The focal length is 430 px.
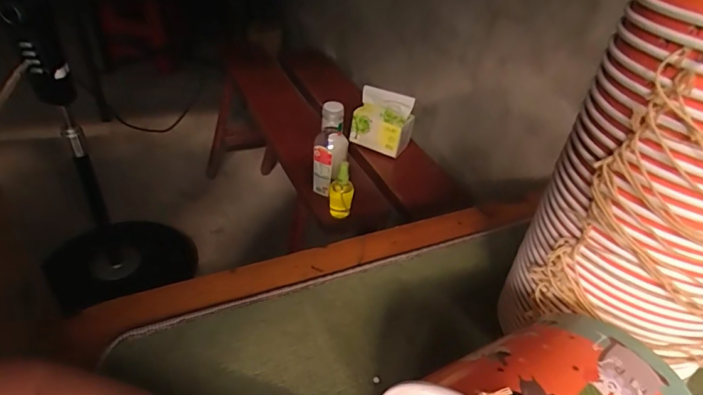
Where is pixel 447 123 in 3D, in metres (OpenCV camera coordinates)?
(0.270, -0.207, 1.219)

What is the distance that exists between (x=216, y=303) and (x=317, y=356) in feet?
0.388

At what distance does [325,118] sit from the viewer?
81.9 centimetres

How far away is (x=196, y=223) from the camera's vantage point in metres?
1.475

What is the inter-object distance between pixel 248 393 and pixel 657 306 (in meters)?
0.319

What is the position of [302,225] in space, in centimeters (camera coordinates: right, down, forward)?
(-10.6, 6.0, 93.9)

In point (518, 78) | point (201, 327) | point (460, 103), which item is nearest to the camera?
point (201, 327)

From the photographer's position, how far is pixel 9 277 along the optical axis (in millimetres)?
805

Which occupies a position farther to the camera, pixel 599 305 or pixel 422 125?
pixel 422 125

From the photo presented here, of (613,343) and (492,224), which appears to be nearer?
(613,343)

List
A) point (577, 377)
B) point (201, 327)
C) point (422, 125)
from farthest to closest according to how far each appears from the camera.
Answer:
point (422, 125) > point (201, 327) > point (577, 377)

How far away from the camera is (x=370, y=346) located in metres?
0.407

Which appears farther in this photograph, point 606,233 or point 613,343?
point 606,233

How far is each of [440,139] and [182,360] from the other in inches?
40.04

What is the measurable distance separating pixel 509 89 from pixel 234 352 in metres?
0.872

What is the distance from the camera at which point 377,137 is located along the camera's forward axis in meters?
1.040

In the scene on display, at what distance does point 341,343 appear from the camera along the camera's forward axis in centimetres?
40.5

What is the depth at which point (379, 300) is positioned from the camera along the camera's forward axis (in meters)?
0.448

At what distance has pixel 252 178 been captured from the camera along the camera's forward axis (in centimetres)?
171.0

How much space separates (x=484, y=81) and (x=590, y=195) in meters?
0.848

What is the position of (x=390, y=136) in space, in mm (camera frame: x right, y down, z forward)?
(92, -144, 1024)

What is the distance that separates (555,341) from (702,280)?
107mm

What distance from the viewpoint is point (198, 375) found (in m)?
0.371
